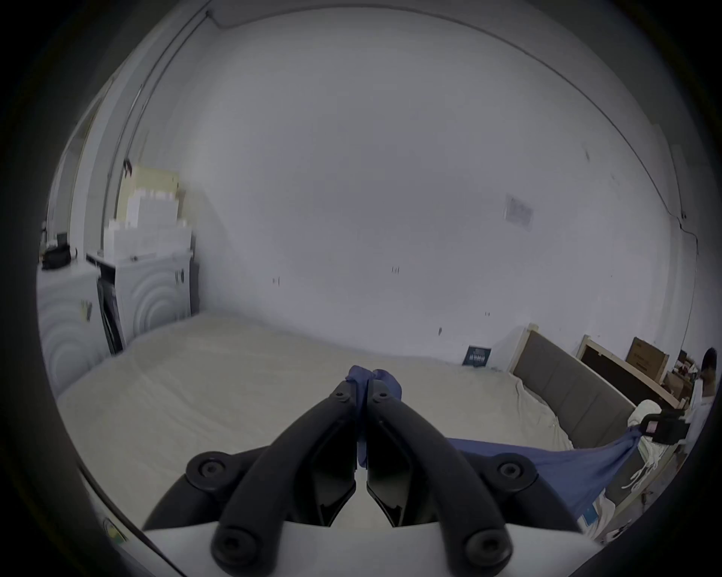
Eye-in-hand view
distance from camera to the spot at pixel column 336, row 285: 113.9 centimetres.
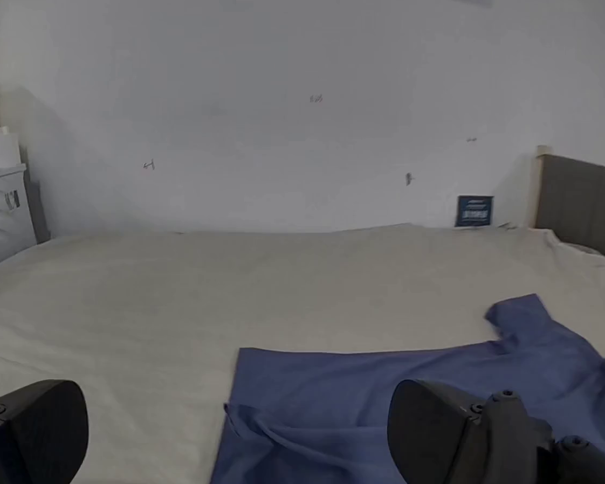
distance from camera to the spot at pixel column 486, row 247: 89.0 centimetres.
